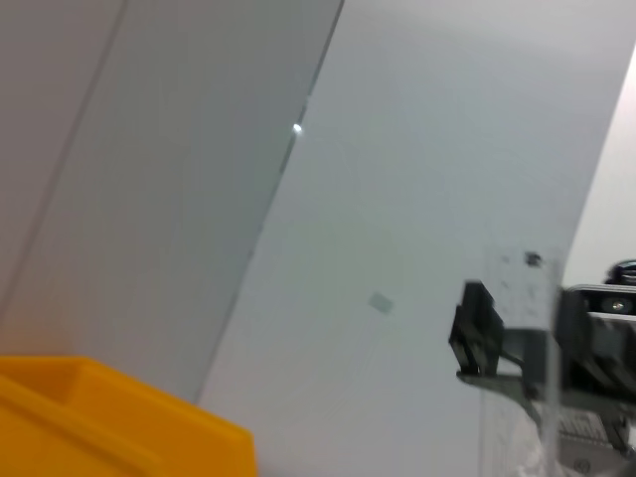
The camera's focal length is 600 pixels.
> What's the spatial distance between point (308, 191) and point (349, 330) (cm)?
About 20.4 cm, straight-line.
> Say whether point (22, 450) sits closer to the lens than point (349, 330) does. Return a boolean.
true
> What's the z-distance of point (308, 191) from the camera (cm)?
85.8 cm or so.
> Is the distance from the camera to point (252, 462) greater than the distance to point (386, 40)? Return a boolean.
false
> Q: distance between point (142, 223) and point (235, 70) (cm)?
roughly 20.7 cm
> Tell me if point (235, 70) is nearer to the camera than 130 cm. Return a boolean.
true
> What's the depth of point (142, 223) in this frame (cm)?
Its depth is about 60.1 cm.
